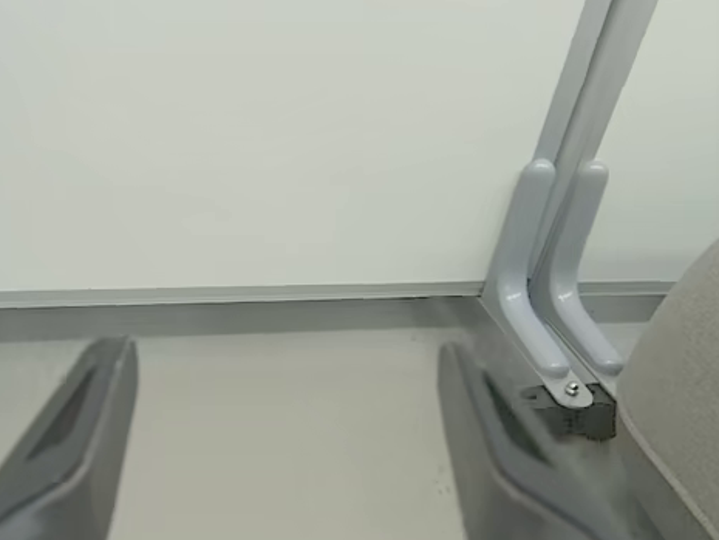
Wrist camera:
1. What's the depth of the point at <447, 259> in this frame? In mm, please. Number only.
875
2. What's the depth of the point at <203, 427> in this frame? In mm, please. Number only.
723
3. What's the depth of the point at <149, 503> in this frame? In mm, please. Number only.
630
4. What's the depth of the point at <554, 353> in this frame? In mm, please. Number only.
816
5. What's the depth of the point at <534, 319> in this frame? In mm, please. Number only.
858
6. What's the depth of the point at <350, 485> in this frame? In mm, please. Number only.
700
